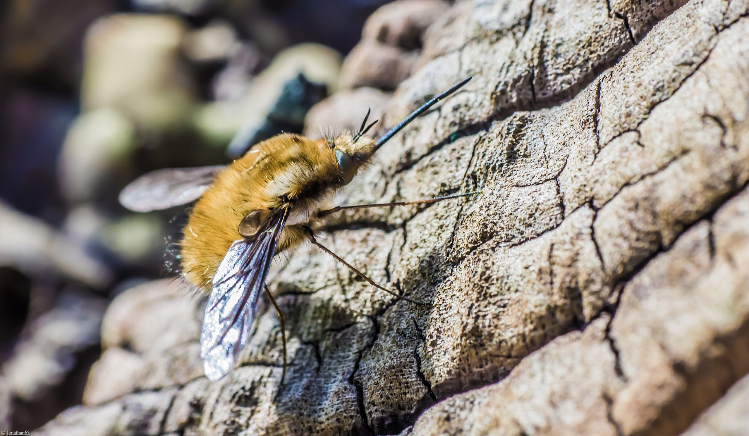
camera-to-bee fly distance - 29 mm
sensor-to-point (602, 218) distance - 23 mm
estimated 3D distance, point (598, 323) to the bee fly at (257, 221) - 16 mm
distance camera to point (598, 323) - 22 mm
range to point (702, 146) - 21 mm
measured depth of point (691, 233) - 21 mm
